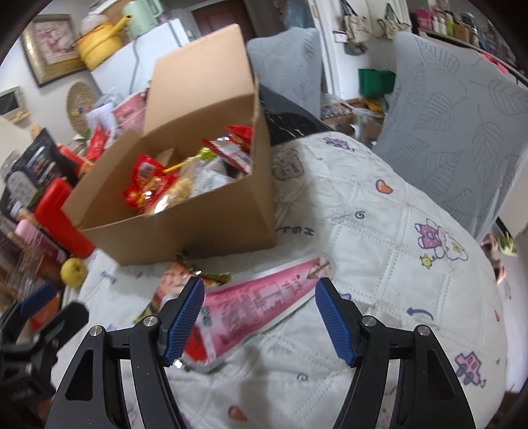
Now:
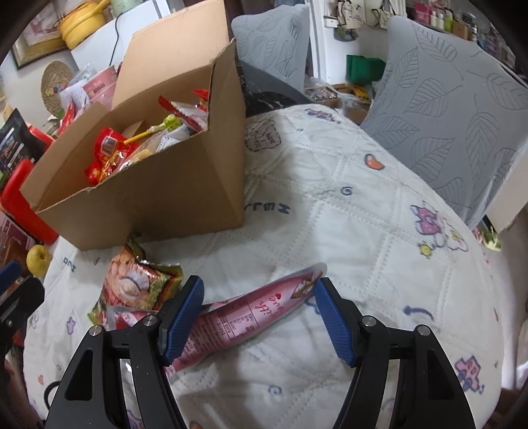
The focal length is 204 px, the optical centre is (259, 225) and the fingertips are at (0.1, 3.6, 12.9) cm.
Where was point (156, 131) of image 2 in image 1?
[193, 161]
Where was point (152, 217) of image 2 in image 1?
[200, 240]
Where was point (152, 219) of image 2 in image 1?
[198, 242]
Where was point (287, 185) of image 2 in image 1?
[311, 211]
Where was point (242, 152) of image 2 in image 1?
[271, 181]
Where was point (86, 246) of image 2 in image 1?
[128, 261]
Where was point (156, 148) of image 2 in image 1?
[196, 179]
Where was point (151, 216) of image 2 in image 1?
[197, 239]
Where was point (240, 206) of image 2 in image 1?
[273, 230]
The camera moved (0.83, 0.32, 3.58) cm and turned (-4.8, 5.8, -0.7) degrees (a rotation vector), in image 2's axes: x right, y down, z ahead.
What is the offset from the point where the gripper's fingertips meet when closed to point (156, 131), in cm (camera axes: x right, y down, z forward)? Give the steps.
In image 1: (193, 161)
Lens distortion: too large to triangulate
Estimated depth: about 19.3 cm
Right of the camera: about -11.7 cm
Down from the camera: about -10.7 cm
Offset = (right, down, depth) - fingertips = (-11.7, -10.7, 19.3) - (0.1, 3.6, 12.9) = (-11.8, -14.3, 6.4) cm
If I closed now, would that point be between the fingertips? no
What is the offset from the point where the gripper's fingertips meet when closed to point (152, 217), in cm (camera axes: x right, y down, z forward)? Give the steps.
In image 1: (200, 240)
Lens distortion: too large to triangulate
Estimated depth: about 13.6 cm
Right of the camera: about -7.9 cm
Down from the camera: about -0.5 cm
Offset = (right, down, depth) - fingertips = (-7.9, -0.5, 13.6) - (0.1, 3.6, 12.9) = (-8.0, -4.1, 0.7) cm
If I closed now, would that point be between the fingertips? no
